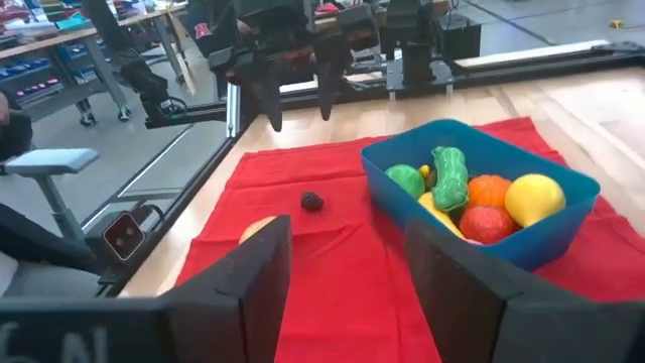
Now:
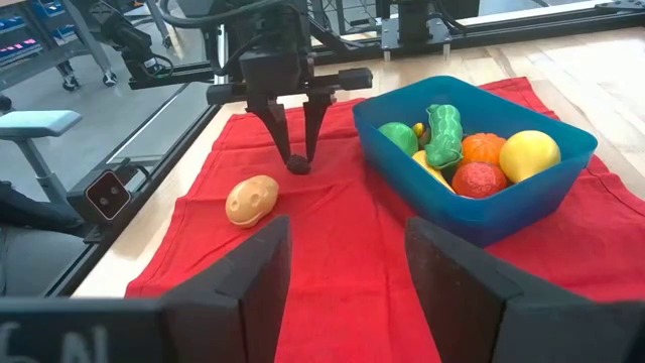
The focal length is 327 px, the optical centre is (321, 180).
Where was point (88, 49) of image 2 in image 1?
[106, 88]
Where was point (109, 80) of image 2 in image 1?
[124, 116]
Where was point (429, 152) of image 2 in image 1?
[436, 195]
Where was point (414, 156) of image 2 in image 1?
[421, 199]
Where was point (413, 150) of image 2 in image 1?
[420, 192]
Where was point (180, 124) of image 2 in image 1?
[191, 158]
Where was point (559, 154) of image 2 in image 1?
[564, 199]
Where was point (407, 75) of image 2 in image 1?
[412, 114]
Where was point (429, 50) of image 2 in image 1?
[433, 91]
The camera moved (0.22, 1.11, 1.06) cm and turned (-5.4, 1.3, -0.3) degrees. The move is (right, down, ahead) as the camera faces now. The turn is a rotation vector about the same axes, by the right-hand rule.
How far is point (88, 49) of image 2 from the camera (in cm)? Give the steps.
Match in image 1: (106, 88)
Lens distortion: small
Without the rotation = (106, 88) rotated by (5.4, -1.3, 0.3) degrees = (89, 51)
Disparity in y = 51 - 49 = 2 px, too small to triangulate
Estimated depth ≈ 360.1 cm
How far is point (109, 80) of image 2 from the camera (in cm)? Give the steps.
Match in image 1: (124, 116)
Lens distortion: small
Without the rotation = (124, 116) rotated by (5.4, -1.3, 0.3) degrees = (109, 81)
Disparity in y = 81 - 80 = 1 px, too small to triangulate
Estimated depth ≈ 358.2 cm
